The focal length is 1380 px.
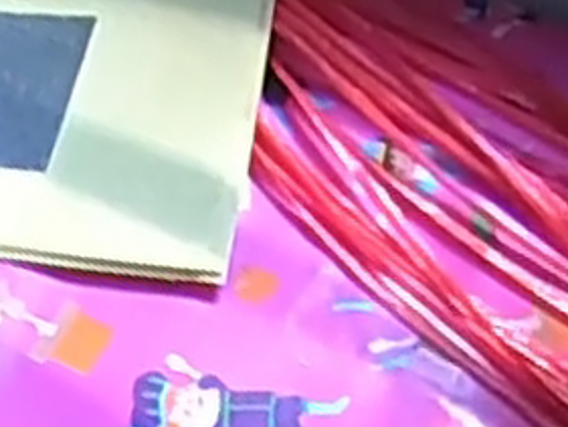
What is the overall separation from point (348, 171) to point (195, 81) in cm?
7.6

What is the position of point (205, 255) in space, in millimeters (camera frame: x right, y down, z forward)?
(-30, 16, 522)

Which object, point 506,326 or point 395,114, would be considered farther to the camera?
point 395,114

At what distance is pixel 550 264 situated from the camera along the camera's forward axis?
521 millimetres

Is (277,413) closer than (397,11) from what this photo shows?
Yes

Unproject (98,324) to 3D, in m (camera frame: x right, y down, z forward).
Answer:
(-0.070, 0.042, 0.515)

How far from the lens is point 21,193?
54.1cm

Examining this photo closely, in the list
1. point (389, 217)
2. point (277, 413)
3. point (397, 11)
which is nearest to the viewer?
point (277, 413)

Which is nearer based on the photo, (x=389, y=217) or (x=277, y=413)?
(x=277, y=413)

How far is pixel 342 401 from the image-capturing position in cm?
49.0

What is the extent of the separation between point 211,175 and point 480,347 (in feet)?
0.409

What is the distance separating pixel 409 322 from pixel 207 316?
0.075m

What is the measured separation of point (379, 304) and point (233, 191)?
7.4cm

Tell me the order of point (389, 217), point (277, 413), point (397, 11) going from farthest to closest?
point (397, 11)
point (389, 217)
point (277, 413)

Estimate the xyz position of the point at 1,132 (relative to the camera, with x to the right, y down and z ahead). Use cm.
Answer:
(-11.7, -3.3, 56.3)

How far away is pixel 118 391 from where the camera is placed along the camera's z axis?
0.495m

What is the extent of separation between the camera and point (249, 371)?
497 millimetres

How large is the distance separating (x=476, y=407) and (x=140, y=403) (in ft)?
0.391

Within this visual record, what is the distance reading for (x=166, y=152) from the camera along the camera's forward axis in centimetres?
55.5

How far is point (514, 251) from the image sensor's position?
1.721 ft

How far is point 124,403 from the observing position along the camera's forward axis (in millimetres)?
492

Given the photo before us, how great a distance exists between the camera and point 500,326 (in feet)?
1.672

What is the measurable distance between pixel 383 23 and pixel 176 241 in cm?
14.7
